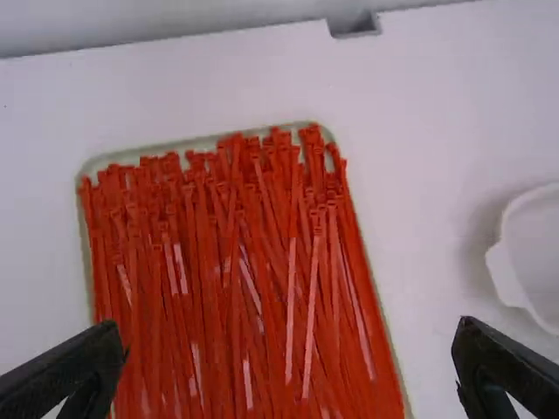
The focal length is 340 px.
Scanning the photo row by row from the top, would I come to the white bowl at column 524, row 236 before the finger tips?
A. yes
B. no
A.

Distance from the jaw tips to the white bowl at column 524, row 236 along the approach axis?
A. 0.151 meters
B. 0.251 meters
B.

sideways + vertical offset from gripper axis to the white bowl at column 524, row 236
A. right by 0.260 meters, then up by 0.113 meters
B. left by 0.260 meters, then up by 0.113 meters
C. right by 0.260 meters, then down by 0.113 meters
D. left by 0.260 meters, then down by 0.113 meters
C.

